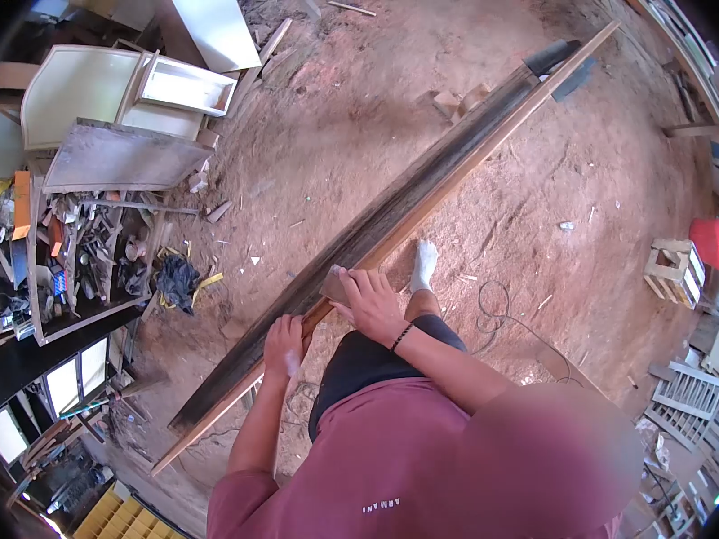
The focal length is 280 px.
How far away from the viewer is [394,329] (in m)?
0.496

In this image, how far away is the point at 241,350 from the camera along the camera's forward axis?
67.4 centimetres

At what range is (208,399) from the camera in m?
0.702

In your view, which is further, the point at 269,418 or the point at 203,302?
the point at 203,302

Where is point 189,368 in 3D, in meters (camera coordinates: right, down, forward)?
(-1.191, 0.685, 1.574)

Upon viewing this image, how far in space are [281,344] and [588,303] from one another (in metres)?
1.725

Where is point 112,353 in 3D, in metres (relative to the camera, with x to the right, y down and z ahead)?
(-1.778, 0.587, 1.311)

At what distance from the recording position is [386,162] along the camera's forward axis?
4.183 feet

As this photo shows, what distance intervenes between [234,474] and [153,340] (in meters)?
1.833

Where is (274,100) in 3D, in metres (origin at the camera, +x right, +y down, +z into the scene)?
(-0.455, -0.913, 1.234)

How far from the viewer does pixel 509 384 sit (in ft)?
1.299

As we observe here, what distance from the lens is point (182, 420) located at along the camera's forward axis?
72.8 centimetres

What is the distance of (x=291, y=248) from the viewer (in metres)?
1.397

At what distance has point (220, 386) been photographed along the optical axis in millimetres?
695

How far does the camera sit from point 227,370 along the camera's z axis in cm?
69.0

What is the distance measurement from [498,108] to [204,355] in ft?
6.305

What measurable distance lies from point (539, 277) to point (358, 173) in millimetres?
1101

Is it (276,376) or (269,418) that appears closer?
(269,418)

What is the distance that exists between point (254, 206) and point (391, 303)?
1.100 metres

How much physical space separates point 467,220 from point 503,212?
0.705 feet

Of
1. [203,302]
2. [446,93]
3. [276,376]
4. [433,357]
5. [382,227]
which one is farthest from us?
[203,302]

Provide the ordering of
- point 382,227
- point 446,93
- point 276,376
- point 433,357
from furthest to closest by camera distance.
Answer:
point 446,93 → point 382,227 → point 276,376 → point 433,357

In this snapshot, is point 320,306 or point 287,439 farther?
point 287,439
